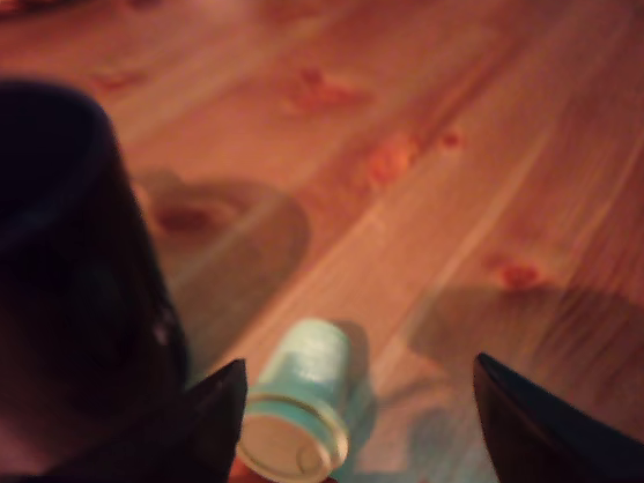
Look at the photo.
> Can you estimate how far pixel (629, 438) is from the capsule at (300, 405)? Answer in a sentence.
They're about 7.8 centimetres apart.
> At which pixel can you see the table, and how far away, in centimetres?
(483, 149), 28.3 centimetres
